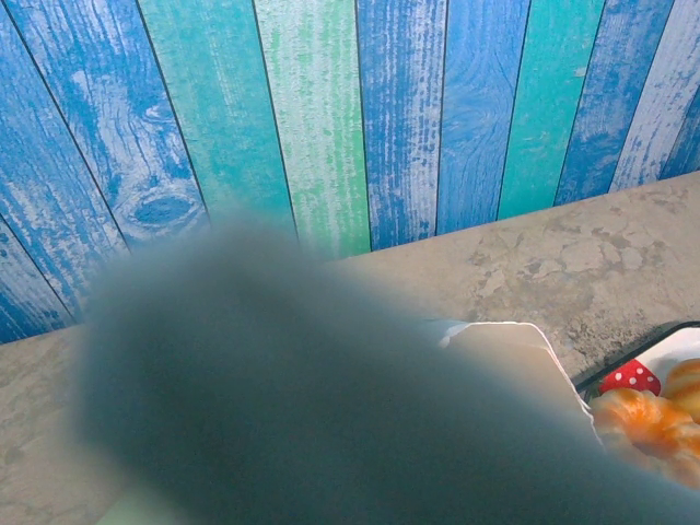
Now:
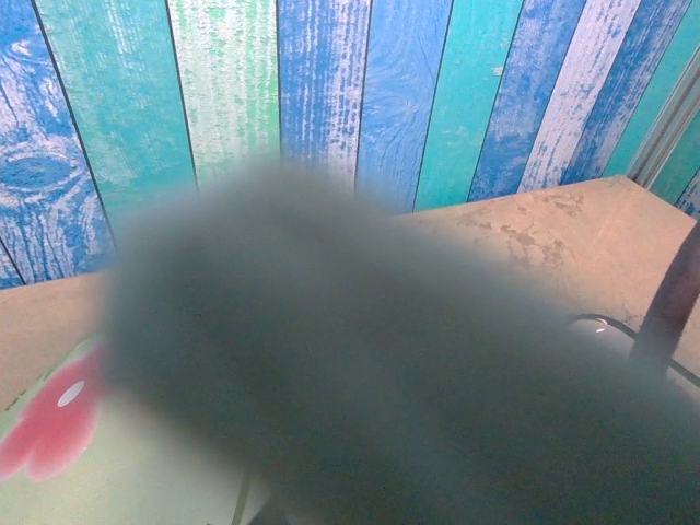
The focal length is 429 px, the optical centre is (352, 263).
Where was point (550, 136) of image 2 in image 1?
[645, 129]
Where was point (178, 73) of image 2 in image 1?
[274, 115]
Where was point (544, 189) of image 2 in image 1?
[640, 186]
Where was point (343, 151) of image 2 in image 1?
[425, 167]
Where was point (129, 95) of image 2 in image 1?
[234, 139]
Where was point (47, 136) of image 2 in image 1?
[172, 180]
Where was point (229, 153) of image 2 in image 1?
[319, 180]
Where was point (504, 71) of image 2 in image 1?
[588, 71]
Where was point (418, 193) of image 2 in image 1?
[501, 201]
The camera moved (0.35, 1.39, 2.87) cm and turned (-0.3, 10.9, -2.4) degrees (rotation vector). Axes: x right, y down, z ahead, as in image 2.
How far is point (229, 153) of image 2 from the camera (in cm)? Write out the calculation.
Match in image 1: (319, 180)
Lens distortion: small
With the camera's turn undone = (319, 180) rotated by (0.3, -10.9, 2.4) degrees = (238, 172)
Parallax in y = 172 - 153 = 19 px
Pixels from centre = 172 - 263 = -91 px
Depth = (focal length · move down - pixels from centre · move ahead) / parallax = (429 · 1.39 - (-91) · 2.87) / 19 = (596.31 - (-261.17)) / 19 = 857.48 / 19 = 45.1 cm
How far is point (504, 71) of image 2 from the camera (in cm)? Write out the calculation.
Match in image 1: (588, 71)
Lens distortion: small
With the camera's turn undone = (588, 71) rotated by (0.3, -10.9, 2.4) degrees = (498, 92)
Parallax in y = 92 - 71 = 21 px
Pixels from centre = 92 - 263 = -171 px
Depth = (focal length · move down - pixels from centre · move ahead) / parallax = (429 · 1.39 - (-171) · 2.87) / 21 = (596.31 - (-490.77)) / 21 = 1087.08 / 21 = 51.8 cm
